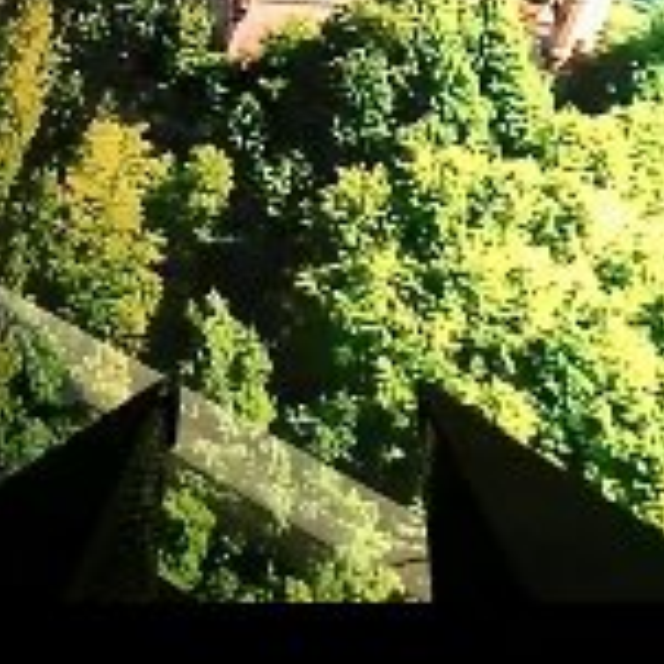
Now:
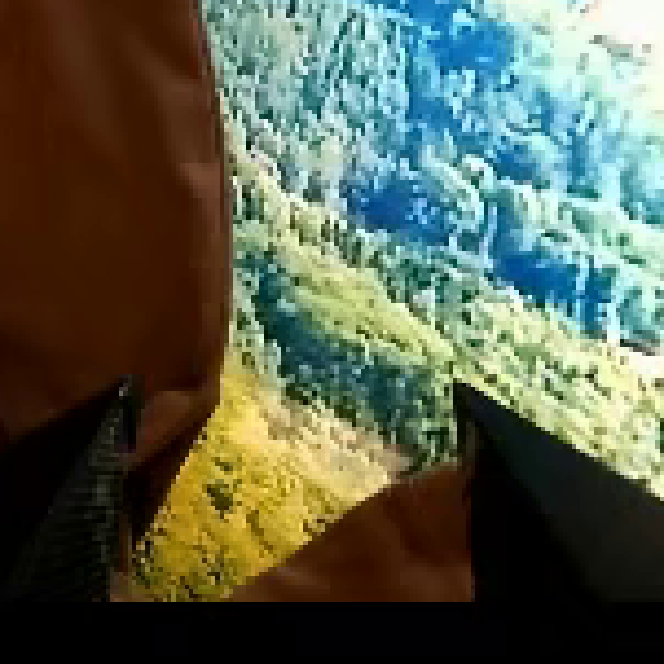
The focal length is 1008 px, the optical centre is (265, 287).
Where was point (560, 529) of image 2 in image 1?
on the gripper
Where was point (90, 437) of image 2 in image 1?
on the gripper
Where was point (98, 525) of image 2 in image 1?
on the gripper
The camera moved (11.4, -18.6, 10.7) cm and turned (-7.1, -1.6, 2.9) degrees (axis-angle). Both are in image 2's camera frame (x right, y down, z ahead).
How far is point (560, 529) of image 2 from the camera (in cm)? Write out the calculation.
In image 1: it moves with the camera, so can't triangulate
Estimated depth ≈ 11.9 cm
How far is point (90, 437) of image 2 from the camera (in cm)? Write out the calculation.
In image 1: it moves with the camera, so can't triangulate
Estimated depth ≈ 14.0 cm
